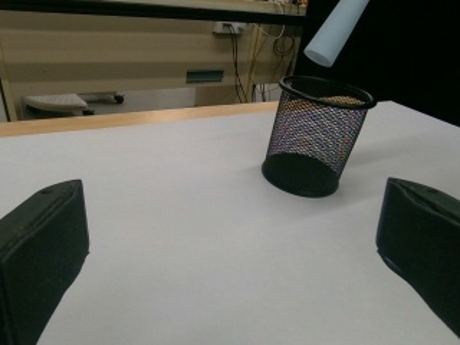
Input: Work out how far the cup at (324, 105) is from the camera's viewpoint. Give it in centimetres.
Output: 26.3 centimetres
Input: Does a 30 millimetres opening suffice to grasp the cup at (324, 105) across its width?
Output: No
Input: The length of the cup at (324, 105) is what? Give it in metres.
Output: 0.121 metres
